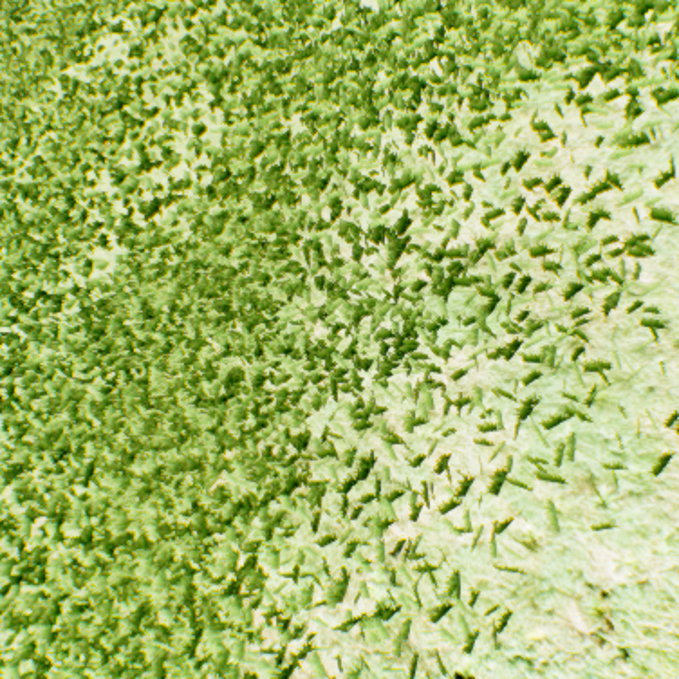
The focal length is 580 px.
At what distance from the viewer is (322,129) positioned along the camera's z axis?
3937 mm

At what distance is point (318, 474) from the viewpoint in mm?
2901

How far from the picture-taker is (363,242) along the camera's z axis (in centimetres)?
335

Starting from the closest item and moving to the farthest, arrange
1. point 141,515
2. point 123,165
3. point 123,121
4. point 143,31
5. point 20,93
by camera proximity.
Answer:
point 141,515, point 123,165, point 123,121, point 143,31, point 20,93

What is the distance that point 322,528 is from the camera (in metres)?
2.77

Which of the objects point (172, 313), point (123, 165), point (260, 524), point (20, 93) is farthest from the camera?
point (20, 93)

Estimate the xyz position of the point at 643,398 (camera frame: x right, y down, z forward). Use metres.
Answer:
(1.19, 0.23, 2.17)

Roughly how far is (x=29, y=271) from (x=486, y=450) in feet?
15.5

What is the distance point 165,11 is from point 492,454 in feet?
20.5

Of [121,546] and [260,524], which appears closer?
[260,524]

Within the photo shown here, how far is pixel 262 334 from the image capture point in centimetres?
341

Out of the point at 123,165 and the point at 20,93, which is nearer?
the point at 123,165

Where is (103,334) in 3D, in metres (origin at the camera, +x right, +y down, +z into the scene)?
(-1.74, -0.04, 4.44)

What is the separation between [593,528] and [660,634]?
0.38 m

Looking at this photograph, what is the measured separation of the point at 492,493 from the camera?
2.33 metres

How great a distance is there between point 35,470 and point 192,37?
14.0 ft

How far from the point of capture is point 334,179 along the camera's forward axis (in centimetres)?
365

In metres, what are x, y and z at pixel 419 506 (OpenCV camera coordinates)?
(0.36, 0.72, 2.51)

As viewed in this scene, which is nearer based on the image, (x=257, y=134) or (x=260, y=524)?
(x=260, y=524)

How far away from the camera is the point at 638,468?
2093mm

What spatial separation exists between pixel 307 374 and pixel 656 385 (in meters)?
1.74

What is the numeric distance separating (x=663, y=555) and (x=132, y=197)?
15.0ft

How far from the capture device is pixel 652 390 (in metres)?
2.16
